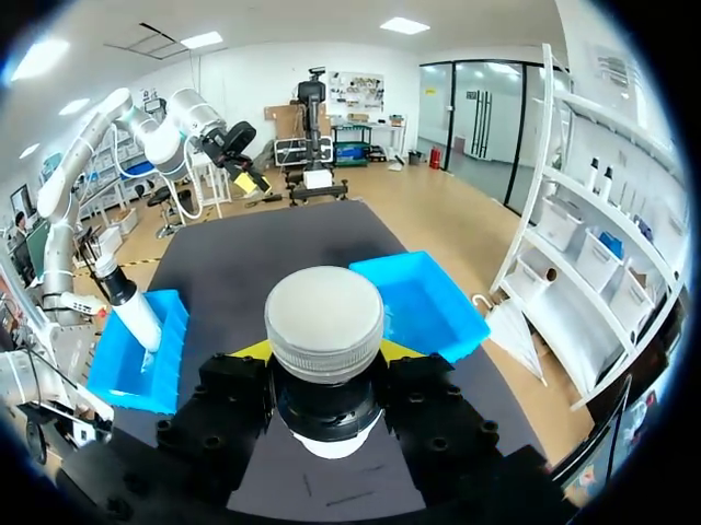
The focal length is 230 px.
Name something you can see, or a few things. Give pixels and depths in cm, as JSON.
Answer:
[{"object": "cap", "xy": [323, 316], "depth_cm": 6.6}]

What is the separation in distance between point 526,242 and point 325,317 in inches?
66.63

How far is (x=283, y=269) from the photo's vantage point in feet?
1.71

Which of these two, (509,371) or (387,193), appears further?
(387,193)

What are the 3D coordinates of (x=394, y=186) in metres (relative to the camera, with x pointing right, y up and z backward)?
(0.806, 0.985, -3.108)

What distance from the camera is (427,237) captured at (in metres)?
2.08

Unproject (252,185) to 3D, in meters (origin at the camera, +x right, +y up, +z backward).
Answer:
(-0.166, 0.138, -0.417)

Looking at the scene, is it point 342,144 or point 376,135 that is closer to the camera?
point 342,144

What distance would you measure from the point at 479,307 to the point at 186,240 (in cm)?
167.9

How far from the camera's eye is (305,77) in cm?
316.4

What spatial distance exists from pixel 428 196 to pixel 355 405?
3.17 meters

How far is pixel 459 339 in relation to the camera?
0.35 metres

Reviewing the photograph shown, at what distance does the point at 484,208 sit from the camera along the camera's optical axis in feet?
8.80

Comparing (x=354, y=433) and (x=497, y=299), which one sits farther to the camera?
(x=497, y=299)

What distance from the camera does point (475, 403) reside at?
0.848 feet

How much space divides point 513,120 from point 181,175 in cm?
390.9

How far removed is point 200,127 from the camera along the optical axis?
1.273 feet

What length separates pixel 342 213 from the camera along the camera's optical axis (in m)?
0.75
